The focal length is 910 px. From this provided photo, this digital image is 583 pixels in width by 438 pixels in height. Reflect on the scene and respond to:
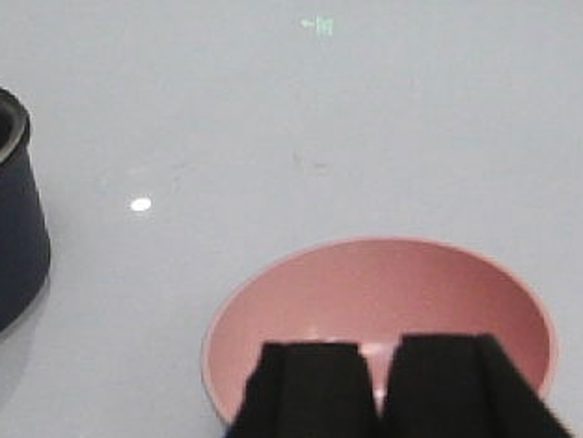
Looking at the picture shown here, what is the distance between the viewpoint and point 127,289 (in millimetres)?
490

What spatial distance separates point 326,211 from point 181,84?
22.7cm

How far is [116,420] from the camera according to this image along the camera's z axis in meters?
0.411

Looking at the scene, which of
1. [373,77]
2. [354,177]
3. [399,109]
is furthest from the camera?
[373,77]

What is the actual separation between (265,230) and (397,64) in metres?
0.249

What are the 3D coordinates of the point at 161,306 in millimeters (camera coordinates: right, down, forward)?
(-66, 44, 476)

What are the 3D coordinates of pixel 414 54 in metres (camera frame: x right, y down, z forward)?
(0.099, -0.132, 0.727)

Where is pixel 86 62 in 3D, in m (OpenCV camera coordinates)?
(-0.168, -0.129, 0.765)

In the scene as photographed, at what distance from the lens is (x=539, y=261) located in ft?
1.572

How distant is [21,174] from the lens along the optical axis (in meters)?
0.450

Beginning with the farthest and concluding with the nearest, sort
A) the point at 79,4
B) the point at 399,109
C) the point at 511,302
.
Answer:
the point at 79,4 > the point at 399,109 > the point at 511,302

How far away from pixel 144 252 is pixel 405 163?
0.174m

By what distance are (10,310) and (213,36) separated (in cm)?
39.4

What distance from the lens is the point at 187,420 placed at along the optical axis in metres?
0.407

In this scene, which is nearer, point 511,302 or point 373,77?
point 511,302

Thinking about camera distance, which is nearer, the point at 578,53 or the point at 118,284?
the point at 118,284

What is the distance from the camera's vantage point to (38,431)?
1.344 feet

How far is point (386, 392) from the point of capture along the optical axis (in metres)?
0.101

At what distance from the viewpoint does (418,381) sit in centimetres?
10.1

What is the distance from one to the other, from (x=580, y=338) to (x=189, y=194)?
25.3 cm

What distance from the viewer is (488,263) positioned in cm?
38.5

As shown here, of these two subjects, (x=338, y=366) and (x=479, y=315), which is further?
(x=479, y=315)

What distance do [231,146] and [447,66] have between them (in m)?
0.197
